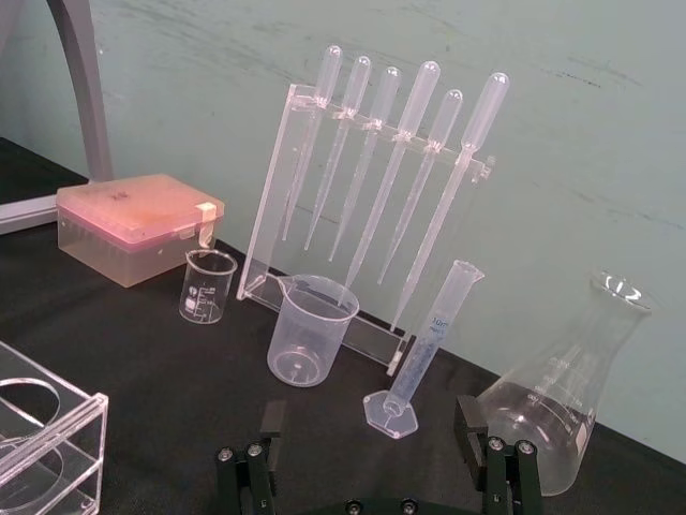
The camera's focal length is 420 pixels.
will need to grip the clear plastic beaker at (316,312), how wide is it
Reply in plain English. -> The estimated width of the clear plastic beaker at (316,312) is 0.049 metres.
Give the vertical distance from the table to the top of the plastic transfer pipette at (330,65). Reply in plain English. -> The top of the plastic transfer pipette at (330,65) is 0.218 metres above the table.
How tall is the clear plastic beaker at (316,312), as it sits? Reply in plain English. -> The clear plastic beaker at (316,312) rises 0.067 metres from the table.
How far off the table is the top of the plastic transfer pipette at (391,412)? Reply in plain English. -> The top of the plastic transfer pipette at (391,412) is 0.139 metres above the table.
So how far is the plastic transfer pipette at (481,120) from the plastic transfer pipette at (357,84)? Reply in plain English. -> Measured in 3D, the distance from the plastic transfer pipette at (481,120) to the plastic transfer pipette at (357,84) is 0.095 metres.
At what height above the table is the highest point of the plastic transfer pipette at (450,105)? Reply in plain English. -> Measured up from the table, the highest point of the plastic transfer pipette at (450,105) is at 0.219 metres.
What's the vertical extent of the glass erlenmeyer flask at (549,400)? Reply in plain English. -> As it sits, the glass erlenmeyer flask at (549,400) is 0.156 metres tall.
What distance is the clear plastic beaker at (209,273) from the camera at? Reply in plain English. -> From the lens, the clear plastic beaker at (209,273) is about 0.318 metres away.
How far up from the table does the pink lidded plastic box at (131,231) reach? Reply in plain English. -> The pink lidded plastic box at (131,231) stands 0.057 metres high.
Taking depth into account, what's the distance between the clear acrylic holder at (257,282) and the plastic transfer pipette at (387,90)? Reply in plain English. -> Between the clear acrylic holder at (257,282) and the plastic transfer pipette at (387,90), the distance is 0.206 metres.
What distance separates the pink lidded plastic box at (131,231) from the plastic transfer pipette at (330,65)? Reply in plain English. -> The 3D distance between the pink lidded plastic box at (131,231) and the plastic transfer pipette at (330,65) comes to 0.197 metres.
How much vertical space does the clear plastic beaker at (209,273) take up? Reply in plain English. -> The clear plastic beaker at (209,273) rises 0.049 metres from the table.
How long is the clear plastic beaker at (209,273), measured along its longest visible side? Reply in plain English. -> The longest measurement of the clear plastic beaker at (209,273) is around 0.059 metres.
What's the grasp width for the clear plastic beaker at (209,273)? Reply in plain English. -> The clear plastic beaker at (209,273) measures 0.033 metres across.
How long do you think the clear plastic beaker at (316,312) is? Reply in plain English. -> The maximum extent of the clear plastic beaker at (316,312) is roughly 0.082 metres.
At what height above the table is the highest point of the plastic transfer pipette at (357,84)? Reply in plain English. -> The top of the plastic transfer pipette at (357,84) is 0.218 metres above the table.
